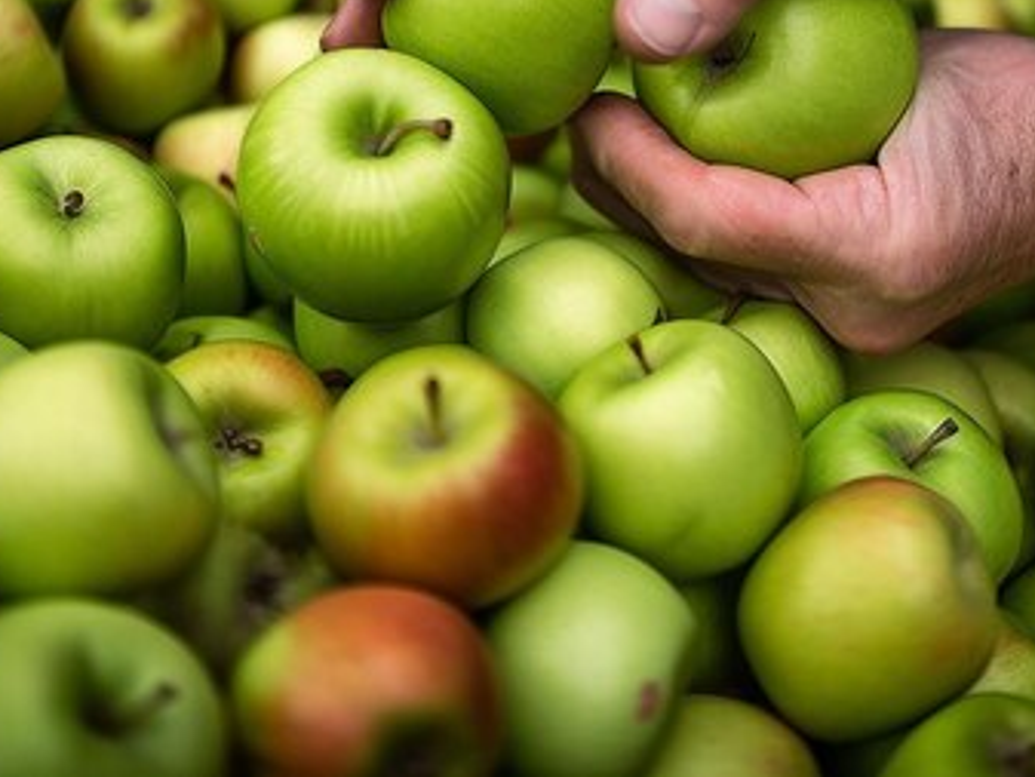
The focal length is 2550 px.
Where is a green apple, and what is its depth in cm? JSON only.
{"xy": [793, 75], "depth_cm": 65.8}
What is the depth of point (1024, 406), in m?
0.720
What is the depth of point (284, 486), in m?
0.593
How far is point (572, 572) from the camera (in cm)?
57.8
